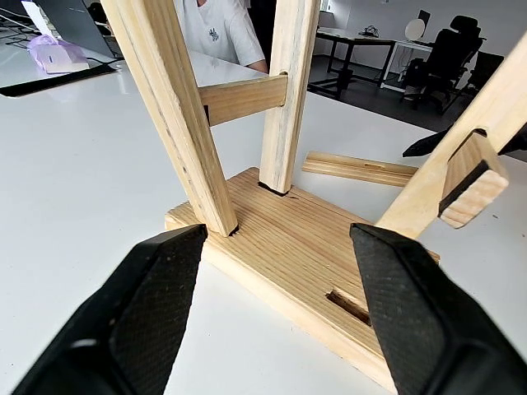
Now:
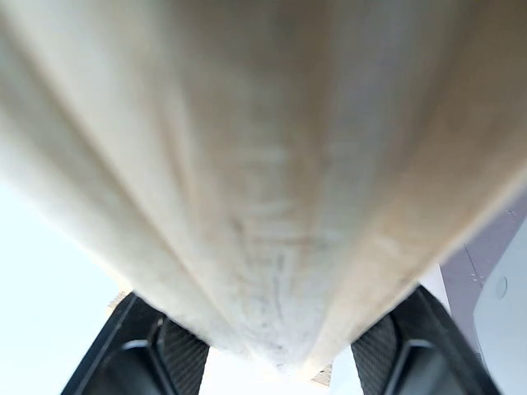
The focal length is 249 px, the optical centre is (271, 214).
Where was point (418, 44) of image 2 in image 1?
out of view
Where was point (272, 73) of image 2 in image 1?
out of view
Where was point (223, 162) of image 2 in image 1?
out of view
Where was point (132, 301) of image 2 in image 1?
on the gripper
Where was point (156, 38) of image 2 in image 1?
out of view
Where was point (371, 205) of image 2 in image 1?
out of view
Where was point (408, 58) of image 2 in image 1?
out of view
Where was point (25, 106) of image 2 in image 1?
out of view
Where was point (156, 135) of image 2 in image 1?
out of view
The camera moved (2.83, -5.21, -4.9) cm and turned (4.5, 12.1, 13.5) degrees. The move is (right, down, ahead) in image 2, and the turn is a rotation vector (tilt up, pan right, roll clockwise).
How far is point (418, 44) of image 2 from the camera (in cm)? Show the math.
Same point in image 1: out of view, so can't triangulate
Estimated depth ≈ 3.7 cm
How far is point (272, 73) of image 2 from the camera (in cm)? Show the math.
Same point in image 1: out of view, so can't triangulate
Estimated depth ≈ 3.8 cm
